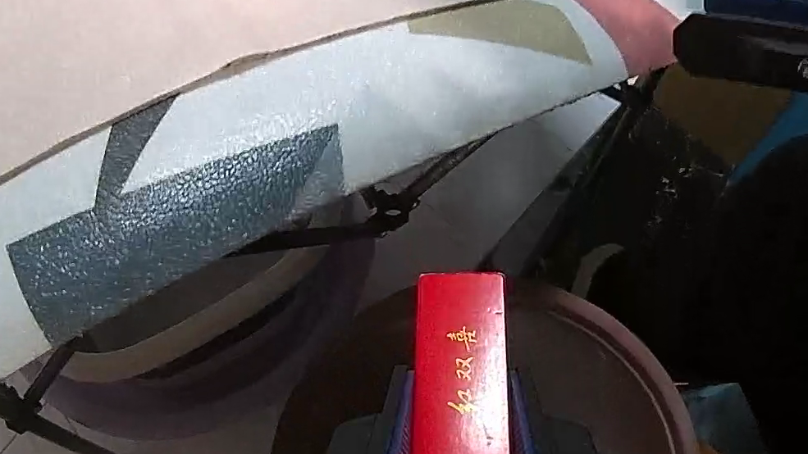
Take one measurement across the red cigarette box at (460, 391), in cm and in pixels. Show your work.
Real span ≈ 2.1 cm
Edges: (413, 391), (506, 391)
Apparent span = 506 - 413 = 93 px
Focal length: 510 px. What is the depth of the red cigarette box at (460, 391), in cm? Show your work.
Depth = focal length · real span / apparent span = 510 · 2.1 / 93 = 11.5 cm
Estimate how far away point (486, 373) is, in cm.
11.3
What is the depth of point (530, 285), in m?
0.326
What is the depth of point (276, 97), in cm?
16.3
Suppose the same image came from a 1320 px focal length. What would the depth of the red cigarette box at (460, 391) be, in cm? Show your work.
Depth = focal length · real span / apparent span = 1320 · 2.1 / 93 = 29.8 cm
